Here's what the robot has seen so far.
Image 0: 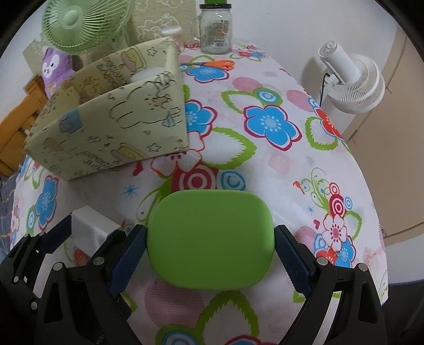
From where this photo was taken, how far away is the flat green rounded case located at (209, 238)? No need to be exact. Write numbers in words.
one hundred three millimetres

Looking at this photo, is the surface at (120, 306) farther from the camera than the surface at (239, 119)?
nope

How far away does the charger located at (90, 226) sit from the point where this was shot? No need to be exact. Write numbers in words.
one hundred five millimetres

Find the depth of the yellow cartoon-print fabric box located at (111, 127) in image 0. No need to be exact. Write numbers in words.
one hundred seventeen millimetres

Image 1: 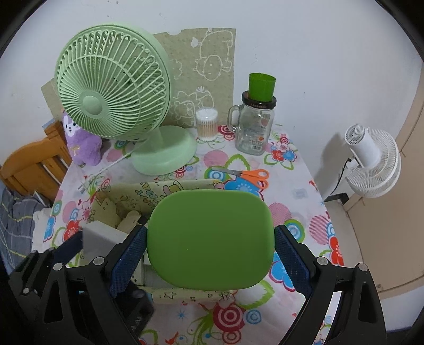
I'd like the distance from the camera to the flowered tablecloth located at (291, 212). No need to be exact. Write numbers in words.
two hundred eighty-nine millimetres

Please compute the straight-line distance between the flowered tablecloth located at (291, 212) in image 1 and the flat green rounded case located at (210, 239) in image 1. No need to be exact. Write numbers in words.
two hundred forty-six millimetres

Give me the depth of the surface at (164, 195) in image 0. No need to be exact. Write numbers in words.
one hundred sixty-two millimetres

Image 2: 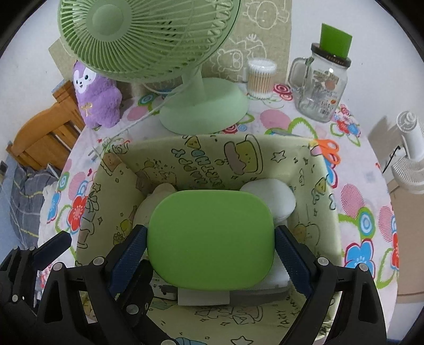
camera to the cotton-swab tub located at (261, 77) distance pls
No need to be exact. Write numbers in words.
two hundred forty-six millimetres

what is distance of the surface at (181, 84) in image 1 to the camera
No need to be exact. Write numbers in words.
three hundred sixty-two millimetres

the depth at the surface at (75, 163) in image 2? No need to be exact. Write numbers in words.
two hundred eighty-three millimetres

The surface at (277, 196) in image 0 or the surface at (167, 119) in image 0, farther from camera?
the surface at (277, 196) in image 0

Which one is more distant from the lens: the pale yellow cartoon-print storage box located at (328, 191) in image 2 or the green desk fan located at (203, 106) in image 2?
the green desk fan

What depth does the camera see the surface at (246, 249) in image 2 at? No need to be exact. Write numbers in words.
one hundred one millimetres

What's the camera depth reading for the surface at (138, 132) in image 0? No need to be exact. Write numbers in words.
one hundred thirty-three millimetres

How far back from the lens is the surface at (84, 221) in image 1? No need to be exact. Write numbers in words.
two hundred eighty-five millimetres

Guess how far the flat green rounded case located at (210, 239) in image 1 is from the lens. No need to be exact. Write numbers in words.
one hundred three millimetres

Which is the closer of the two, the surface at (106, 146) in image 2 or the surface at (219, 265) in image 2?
the surface at (219, 265) in image 2

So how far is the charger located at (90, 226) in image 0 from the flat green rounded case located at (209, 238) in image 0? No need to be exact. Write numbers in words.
ninety-nine millimetres

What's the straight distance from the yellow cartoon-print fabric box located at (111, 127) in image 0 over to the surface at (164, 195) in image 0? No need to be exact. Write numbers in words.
eighty-five millimetres

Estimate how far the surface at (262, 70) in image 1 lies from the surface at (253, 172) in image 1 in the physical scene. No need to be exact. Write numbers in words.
two hundred seventy-five millimetres

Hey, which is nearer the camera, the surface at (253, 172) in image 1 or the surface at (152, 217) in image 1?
the surface at (152, 217) in image 1

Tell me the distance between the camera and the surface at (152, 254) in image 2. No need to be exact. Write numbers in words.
one hundred one millimetres

